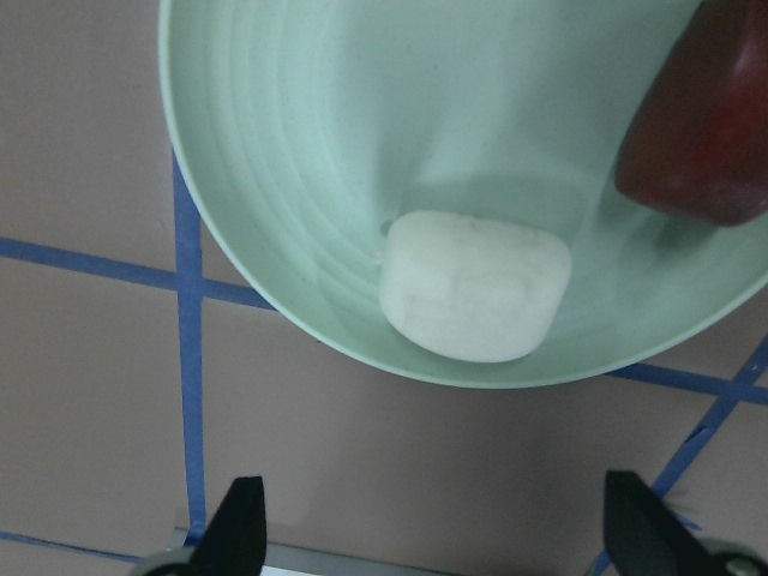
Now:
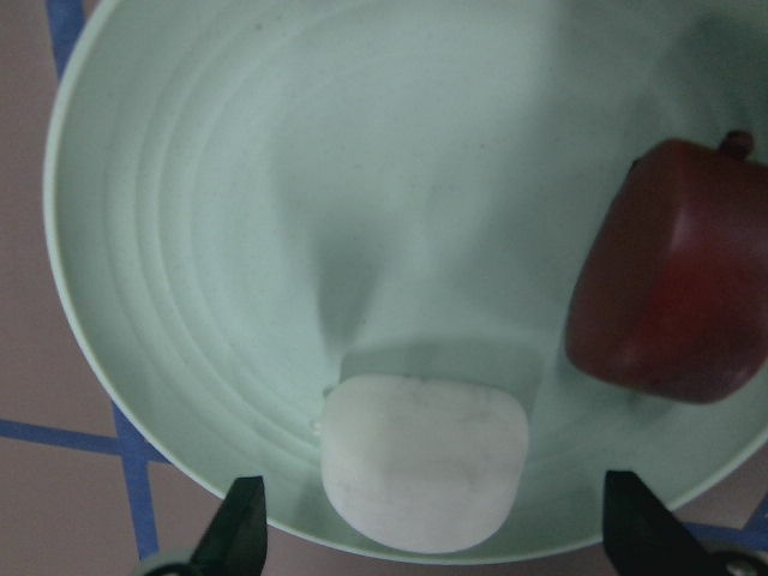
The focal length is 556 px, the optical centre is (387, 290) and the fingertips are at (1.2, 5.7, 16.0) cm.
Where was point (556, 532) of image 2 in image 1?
[579, 361]
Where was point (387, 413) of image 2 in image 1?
[449, 236]
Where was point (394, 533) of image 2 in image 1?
[451, 341]
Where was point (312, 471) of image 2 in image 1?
[365, 303]
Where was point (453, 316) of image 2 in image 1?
[511, 155]
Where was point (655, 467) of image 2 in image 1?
[671, 304]
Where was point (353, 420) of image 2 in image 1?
[418, 240]
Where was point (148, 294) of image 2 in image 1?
[233, 115]
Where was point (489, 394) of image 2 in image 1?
[536, 232]
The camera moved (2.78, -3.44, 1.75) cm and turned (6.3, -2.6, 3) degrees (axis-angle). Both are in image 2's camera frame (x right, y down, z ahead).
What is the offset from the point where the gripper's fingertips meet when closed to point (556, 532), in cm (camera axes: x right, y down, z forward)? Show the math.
Match in image 1: (579, 361)
Lens distortion: small
Without the rotation = (579, 361) rotated by (-6.3, 2.6, -3) degrees = (617, 415)
Disparity in y = 415 - 532 = -117 px
Pixels from centre = 415 - 290 = 125 px
Depth = (focal length × move down - pixels from centre × move ahead) / disparity = (556 × (-3.44) - 125 × 1.75) / (-117) = (-1912.64 - 218.75) / (-117) = -2131.39 / (-117) = 18.2 cm
Right of the camera = (x - centre x) × depth / focal length = (556 - 387) × 18.2 / 556 = 5.5 cm
Down from the camera = (y - centre y) × depth / focal length = (532 - 290) × 18.2 / 556 = 7.9 cm
Offset = (right, down, depth) - fingertips = (5.5, 7.9, 18.2) - (1.2, 5.7, 16.0) = (4.3, 2.2, 2.2) cm
Between the fingers? no
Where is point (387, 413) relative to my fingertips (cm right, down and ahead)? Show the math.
Match in image 1: (449, 236)
Lens distortion: small
Without the rotation = (449, 236) rotated by (-6.3, 2.6, -3) degrees = (473, 293)
Disparity in y = 293 - 413 = -120 px
Pixels from centre = 293 - 290 = 3 px
Depth = (focal length × move down - pixels from centre × move ahead) / disparity = (556 × (-3.44) - 3 × 1.75) / (-120) = (-1912.64 - 5.25) / (-120) = -1917.89 / (-120) = 16.0 cm
Right of the camera = (x - centre x) × depth / focal length = (387 - 387) × 16.0 / 556 = 0.0 cm
Down from the camera = (y - centre y) × depth / focal length = (413 - 290) × 16.0 / 556 = 3.5 cm
Offset = (right, down, depth) - fingertips = (0.0, 3.5, 16.0) - (1.2, 5.7, 16.0) = (-1.2, -2.2, 0.0) cm
Between the fingers? no
